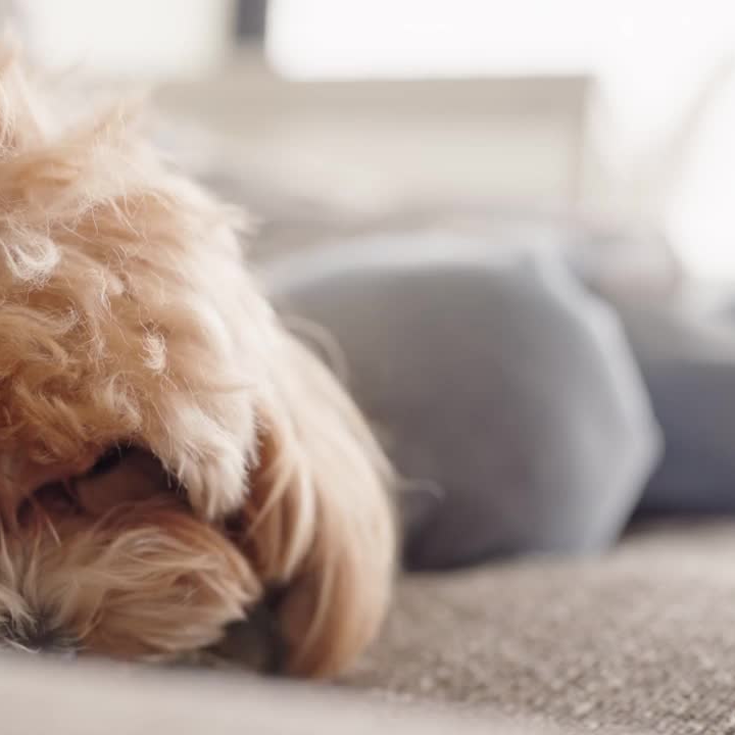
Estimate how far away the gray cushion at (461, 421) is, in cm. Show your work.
Endpoints: (263, 270), (619, 533)
Physical size ≈ 14.6 cm
Size in pixels = √((619 − 263)² + (533 − 270)²) = 443 px
Focal length ≈ 1920 px
Depth = focal length × physical size ÷ size in pixels = 1920 × 14.6 ÷ 443 = 63.3 cm
